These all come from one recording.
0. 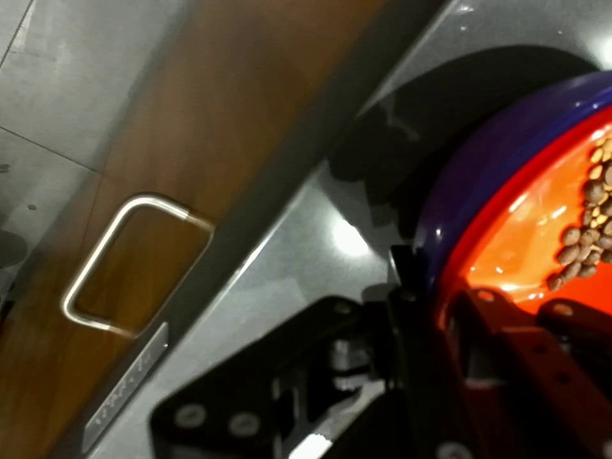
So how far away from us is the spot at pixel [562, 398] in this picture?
approximately 3 inches
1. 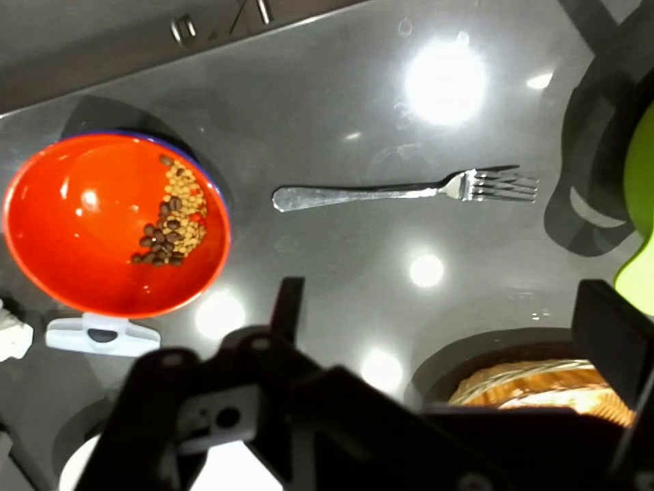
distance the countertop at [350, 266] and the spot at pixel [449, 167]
approximately 5 inches
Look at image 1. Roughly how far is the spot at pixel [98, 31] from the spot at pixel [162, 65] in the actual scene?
approximately 37 inches
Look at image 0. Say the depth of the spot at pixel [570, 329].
approximately 4 inches
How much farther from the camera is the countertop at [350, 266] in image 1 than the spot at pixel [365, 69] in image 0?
10 inches
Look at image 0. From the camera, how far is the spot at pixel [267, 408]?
approximately 4 inches
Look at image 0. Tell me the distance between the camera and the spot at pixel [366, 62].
approximately 7 inches
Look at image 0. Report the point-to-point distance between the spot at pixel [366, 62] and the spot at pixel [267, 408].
approximately 5 inches
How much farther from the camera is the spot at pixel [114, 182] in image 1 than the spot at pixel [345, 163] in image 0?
8 inches
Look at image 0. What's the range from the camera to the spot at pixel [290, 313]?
approximately 8 inches
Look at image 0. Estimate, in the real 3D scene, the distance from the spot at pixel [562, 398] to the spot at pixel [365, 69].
approximately 5 inches
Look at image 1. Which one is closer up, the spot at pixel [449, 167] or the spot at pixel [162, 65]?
the spot at pixel [162, 65]
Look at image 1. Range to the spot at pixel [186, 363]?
approximately 4 inches
